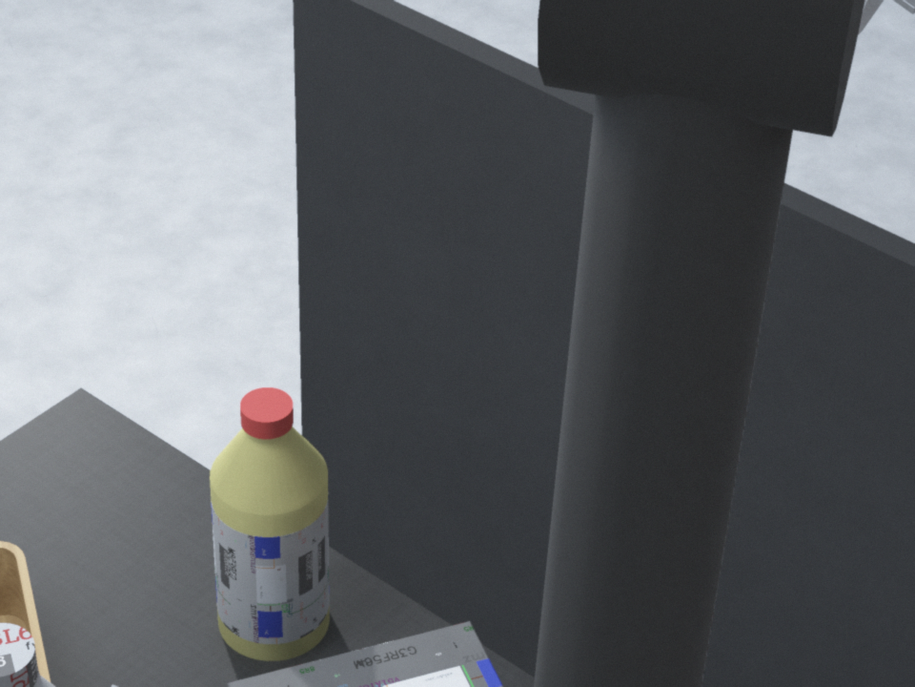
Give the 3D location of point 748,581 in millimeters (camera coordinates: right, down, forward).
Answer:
(201, 164, 1493)

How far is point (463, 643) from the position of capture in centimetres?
120.9

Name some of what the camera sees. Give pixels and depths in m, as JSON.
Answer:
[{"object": "bottle", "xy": [271, 533], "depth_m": 1.237}]

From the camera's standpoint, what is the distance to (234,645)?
1.308 metres

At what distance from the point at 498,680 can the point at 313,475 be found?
0.160 metres

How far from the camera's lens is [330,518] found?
1804mm

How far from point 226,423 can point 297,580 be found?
4.517ft

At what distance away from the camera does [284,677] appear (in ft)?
3.891

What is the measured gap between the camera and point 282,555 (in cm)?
125.0

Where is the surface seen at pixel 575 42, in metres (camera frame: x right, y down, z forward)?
(0.033, -0.084, 0.602)

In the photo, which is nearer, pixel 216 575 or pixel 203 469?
pixel 216 575

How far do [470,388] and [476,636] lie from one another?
40.1 centimetres

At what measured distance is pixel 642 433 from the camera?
26.62 inches

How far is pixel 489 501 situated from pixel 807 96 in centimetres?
107.1

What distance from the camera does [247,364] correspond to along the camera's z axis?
2.718 meters

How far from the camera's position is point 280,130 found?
3120mm

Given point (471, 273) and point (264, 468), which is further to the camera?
point (471, 273)

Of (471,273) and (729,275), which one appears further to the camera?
(471,273)
